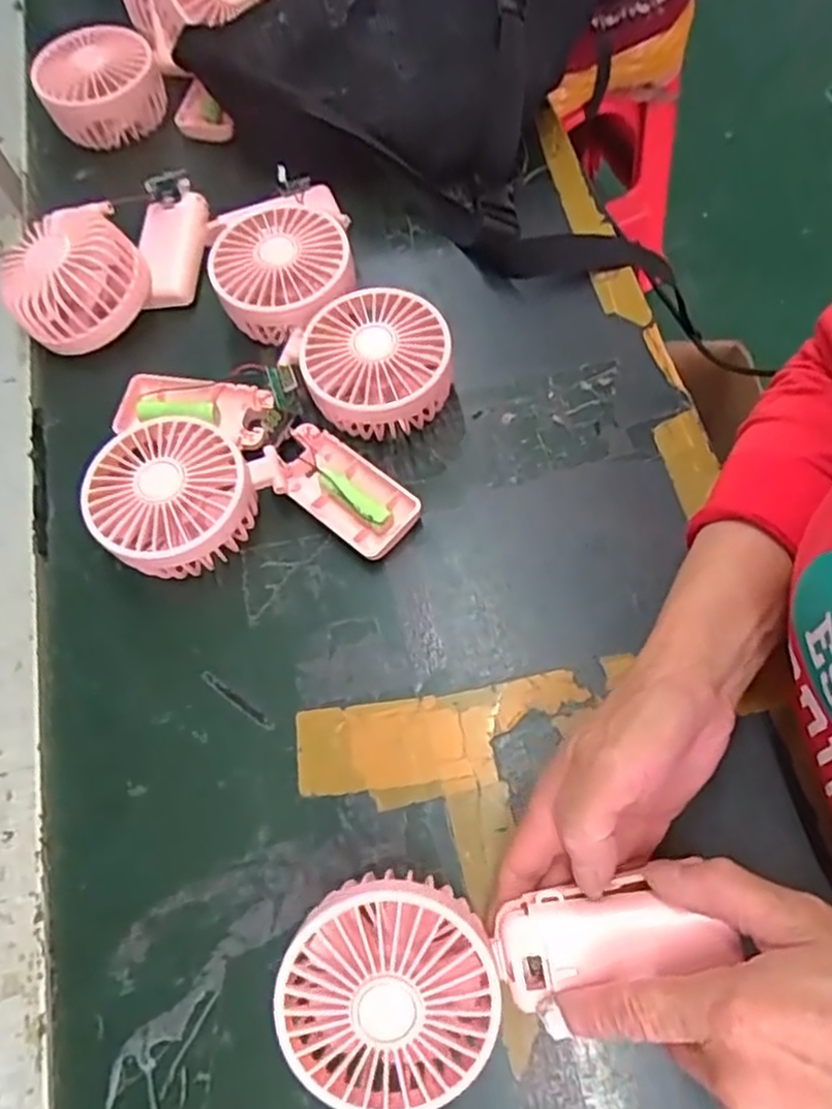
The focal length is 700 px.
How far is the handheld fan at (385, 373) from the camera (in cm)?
42.7
